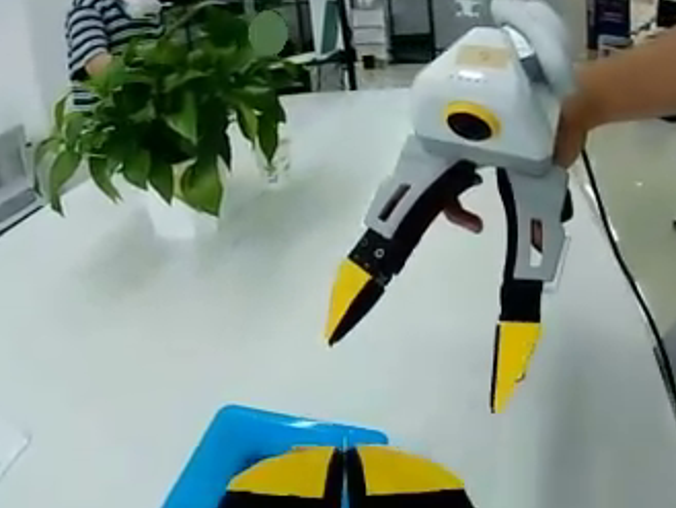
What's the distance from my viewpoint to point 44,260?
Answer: 0.648 m
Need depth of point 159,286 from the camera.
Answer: 0.534 m
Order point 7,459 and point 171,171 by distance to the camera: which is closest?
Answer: point 7,459
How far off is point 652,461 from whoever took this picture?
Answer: 0.238 m
